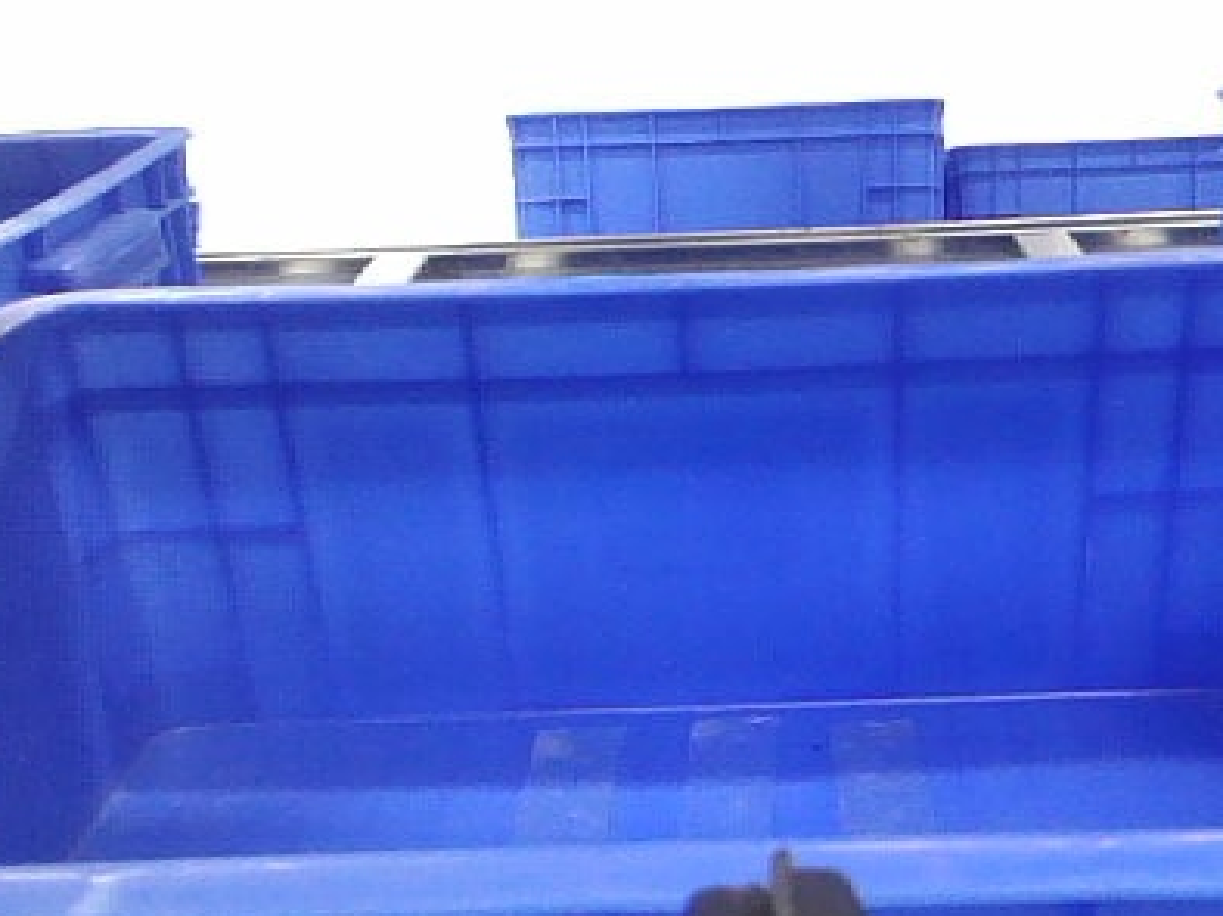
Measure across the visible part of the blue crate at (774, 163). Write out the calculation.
Actual span ≈ 42.8 cm
Opposite edges: (515, 177), (943, 160)
Span in the image = √((943 - 515)² + (177 - 160)²) = 428 px
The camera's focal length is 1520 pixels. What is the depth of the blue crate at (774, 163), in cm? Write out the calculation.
Depth = focal length × actual span / span in the image = 1520 × 42.8 / 428 = 152.0 cm
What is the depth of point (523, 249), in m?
1.175
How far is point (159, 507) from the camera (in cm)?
51.8
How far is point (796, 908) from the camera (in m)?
0.106
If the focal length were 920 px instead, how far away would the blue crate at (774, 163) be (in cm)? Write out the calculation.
Depth = focal length × actual span / span in the image = 920 × 42.8 / 428 = 92.0 cm
